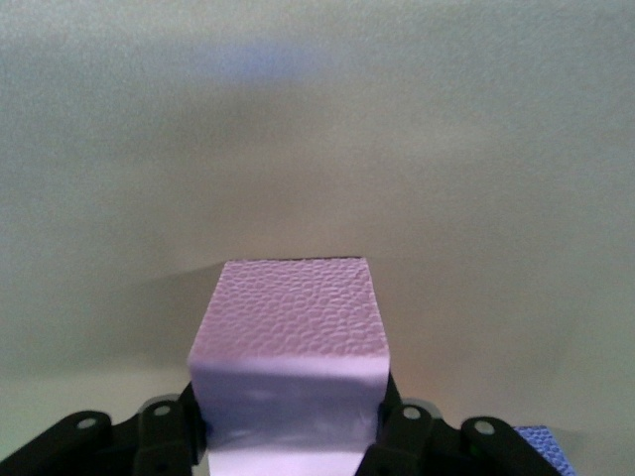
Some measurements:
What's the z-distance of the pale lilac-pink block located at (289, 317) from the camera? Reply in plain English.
About 12.7 cm.
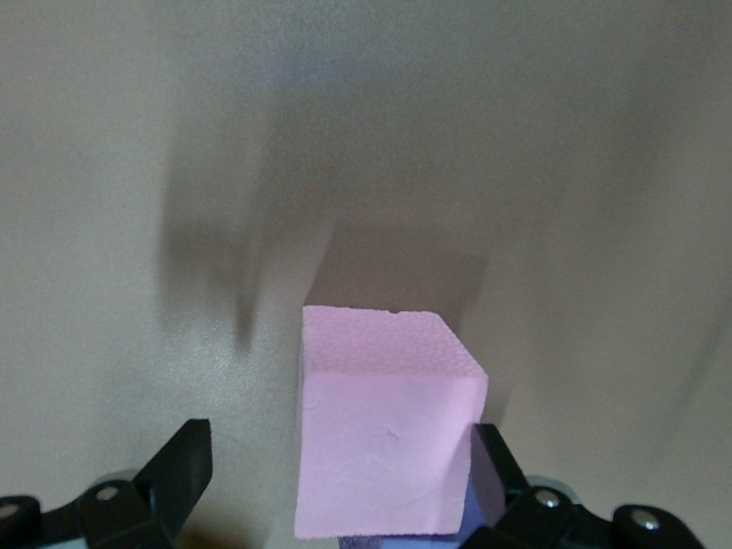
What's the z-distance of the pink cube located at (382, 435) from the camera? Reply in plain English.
About 14.5 cm.
